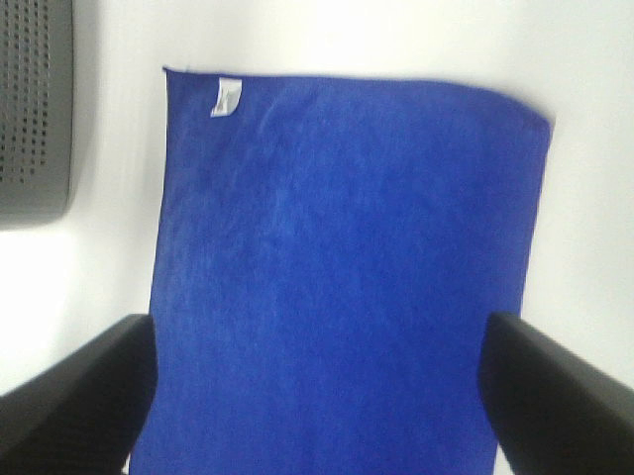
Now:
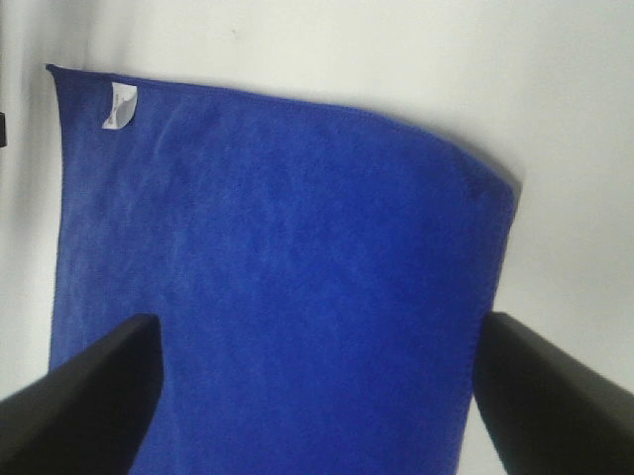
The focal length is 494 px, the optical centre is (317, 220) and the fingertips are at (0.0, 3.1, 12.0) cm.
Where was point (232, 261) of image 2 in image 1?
[329, 206]
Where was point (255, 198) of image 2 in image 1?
[348, 155]
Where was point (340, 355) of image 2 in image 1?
[424, 260]
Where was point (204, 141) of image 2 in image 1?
[303, 118]
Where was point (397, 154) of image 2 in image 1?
[465, 108]
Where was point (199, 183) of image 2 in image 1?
[299, 150]
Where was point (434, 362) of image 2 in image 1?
[498, 252]
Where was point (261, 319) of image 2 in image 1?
[356, 246]
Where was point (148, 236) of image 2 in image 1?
[251, 197]
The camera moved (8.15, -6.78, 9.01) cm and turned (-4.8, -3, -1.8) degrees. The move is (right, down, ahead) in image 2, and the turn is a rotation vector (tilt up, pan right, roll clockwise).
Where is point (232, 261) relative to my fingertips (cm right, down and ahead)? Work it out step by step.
In image 1: (329, 206)
Lens distortion: small
Without the rotation = (329, 206) rotated by (4.8, 3, 1.8) degrees = (356, 165)
Shift in x = 356 − 232 = 124 px
Pixels from centre = 356 − 317 = 39 px
Depth = (focal length × move right − pixels from centre × move ahead) ÷ shift = (494 × 8.15 − 39 × 9.01) ÷ 124 = (4026.1 − 351.39) ÷ 124 = 3674.71 ÷ 124 = 29.6 cm
Right of the camera = (x − centre x) × depth ÷ focal length = (232 − 317) × 29.6 ÷ 494 = -5.1 cm
Down from the camera = (y − centre y) × depth ÷ focal length = (261 − 220) × 29.6 ÷ 494 = 2.5 cm
Offset = (right, down, depth) − fingertips = (-5.1, 2.5, 29.6) − (0.0, 3.1, 12.0) = (-5.1, -0.6, 17.6) cm
Would the fingertips close on that exact spot? no
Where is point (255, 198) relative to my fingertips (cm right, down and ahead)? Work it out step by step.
In image 1: (348, 155)
Lens distortion: small
Without the rotation = (348, 155) rotated by (4.8, 3, 1.8) degrees = (377, 113)
Shift in x = 377 − 255 = 122 px
Pixels from centre = 377 − 317 = 60 px
Depth = (focal length × move right − pixels from centre × move ahead) ÷ shift = (494 × 8.15 − 60 × 9.01) ÷ 122 = (4026.1 − 540.6) ÷ 122 = 3485.5 ÷ 122 = 28.6 cm
Right of the camera = (x − centre x) × depth ÷ focal length = (255 − 317) × 28.6 ÷ 494 = -3.6 cm
Down from the camera = (y − centre y) × depth ÷ focal length = (198 − 220) × 28.6 ÷ 494 = -1.3 cm
Offset = (right, down, depth) − fingertips = (-3.6, -1.3, 28.6) − (0.0, 3.1, 12.0) = (-3.6, -4.4, 16.6) cm
Would the fingertips close on that exact spot? no
